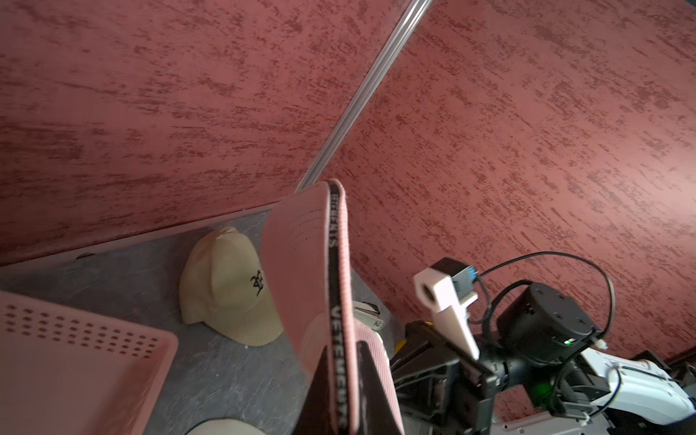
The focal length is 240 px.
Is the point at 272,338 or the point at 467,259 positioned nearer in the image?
the point at 272,338

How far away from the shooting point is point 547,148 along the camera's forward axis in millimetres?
610

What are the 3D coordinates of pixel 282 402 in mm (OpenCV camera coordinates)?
(-115, 319, 446)

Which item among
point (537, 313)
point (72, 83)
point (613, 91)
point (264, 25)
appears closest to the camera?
point (537, 313)

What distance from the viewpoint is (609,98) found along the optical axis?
1.797 ft

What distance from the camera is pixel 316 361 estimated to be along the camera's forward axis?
0.330 feet

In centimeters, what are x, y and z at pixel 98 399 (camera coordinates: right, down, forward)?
(-31.9, 22.2, 31.5)

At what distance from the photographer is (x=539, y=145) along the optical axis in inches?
24.22

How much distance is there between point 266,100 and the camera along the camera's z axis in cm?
51.3

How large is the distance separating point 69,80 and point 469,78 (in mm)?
777

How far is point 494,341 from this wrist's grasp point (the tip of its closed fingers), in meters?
0.26

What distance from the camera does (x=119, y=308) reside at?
394 mm

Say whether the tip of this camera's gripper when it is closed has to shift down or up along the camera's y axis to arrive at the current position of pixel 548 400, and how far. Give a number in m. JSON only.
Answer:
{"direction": "down", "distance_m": 0.135}

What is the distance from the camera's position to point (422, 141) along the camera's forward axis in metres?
0.73

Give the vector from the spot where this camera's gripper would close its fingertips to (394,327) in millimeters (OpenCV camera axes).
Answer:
(156, 282, 684)

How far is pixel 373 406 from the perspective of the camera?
0.211 feet

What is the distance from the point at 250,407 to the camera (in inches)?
16.25

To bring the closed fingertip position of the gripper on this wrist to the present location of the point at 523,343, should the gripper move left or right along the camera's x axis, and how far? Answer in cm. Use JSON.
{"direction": "right", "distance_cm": 18.1}

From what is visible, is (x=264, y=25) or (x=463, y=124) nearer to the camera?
(x=264, y=25)

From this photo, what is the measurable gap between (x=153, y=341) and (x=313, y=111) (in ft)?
1.87

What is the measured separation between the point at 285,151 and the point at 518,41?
647mm

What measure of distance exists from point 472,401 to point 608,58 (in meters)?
0.74

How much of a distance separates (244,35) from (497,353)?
0.53 m

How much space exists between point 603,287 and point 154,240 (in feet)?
3.44

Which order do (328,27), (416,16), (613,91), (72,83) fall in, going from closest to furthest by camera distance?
(72,83) < (328,27) < (613,91) < (416,16)

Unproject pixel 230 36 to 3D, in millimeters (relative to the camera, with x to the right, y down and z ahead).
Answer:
(-174, -254, 369)

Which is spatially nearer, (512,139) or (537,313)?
(537,313)
